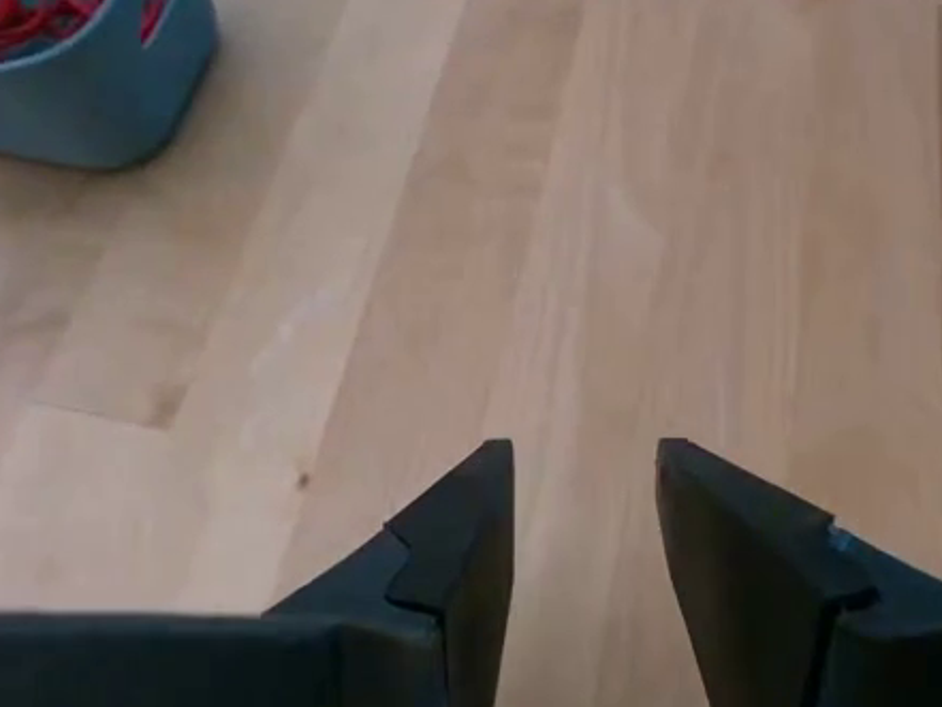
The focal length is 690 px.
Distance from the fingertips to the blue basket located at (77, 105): 0.202 m.
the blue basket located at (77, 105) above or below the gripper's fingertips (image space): Above.
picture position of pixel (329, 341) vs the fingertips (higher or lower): Higher.
